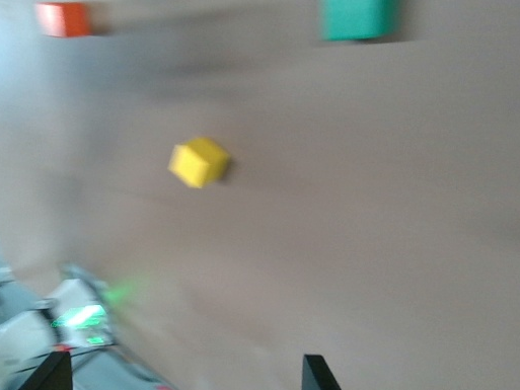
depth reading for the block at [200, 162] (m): 0.544
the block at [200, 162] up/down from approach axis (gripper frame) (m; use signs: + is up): +0.095
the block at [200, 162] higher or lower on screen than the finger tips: higher
